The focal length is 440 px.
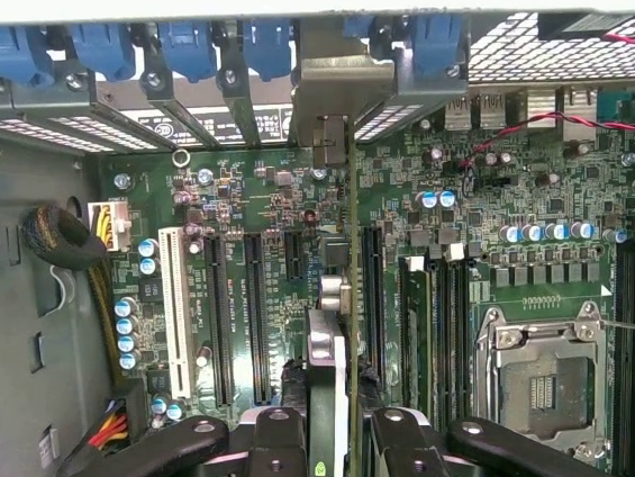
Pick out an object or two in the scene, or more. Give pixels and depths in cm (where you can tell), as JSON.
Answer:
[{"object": "gpu", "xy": [326, 375]}, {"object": "motherboard", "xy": [272, 204], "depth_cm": 23.2}]

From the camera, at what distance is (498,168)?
0.239m

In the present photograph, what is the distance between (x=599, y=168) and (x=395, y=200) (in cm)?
11.6

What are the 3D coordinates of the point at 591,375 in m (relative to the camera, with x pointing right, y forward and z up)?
(0.157, 0.254, -0.078)

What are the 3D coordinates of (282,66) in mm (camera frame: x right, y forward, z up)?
(-9, 113, 44)

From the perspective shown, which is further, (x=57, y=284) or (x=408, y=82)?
(x=57, y=284)

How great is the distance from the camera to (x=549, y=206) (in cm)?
24.5

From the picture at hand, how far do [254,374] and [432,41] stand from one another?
0.186 metres

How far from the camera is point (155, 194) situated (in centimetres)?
22.7

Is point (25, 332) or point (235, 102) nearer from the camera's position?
point (235, 102)

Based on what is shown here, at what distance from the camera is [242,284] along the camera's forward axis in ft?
0.766

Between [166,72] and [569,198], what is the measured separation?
0.727ft

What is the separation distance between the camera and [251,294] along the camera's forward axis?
23.4cm

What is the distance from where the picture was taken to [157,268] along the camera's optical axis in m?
0.225

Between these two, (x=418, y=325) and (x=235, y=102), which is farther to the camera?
(x=418, y=325)

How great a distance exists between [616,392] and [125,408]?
271mm

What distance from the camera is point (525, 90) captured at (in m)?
0.211

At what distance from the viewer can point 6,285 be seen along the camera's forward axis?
0.504 ft
